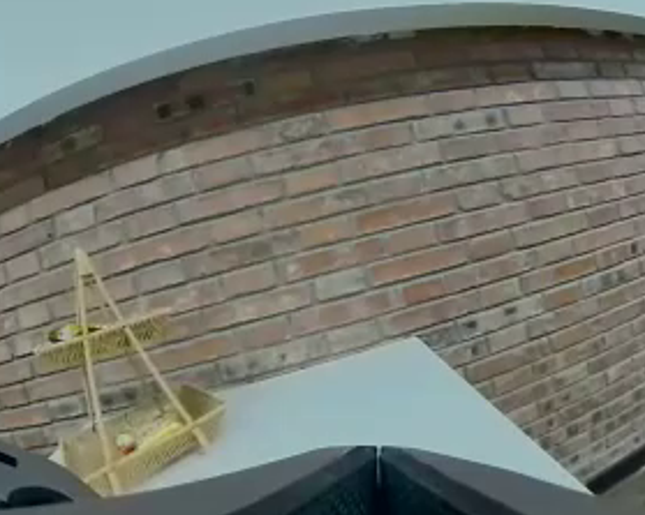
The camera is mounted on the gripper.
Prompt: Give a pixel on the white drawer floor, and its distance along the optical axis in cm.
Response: I can't tell, because I don't see any white drawer floor.

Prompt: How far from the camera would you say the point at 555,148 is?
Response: around 75.9 cm

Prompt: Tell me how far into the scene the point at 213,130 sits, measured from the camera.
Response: around 74.6 cm

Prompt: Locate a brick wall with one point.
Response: 445,209

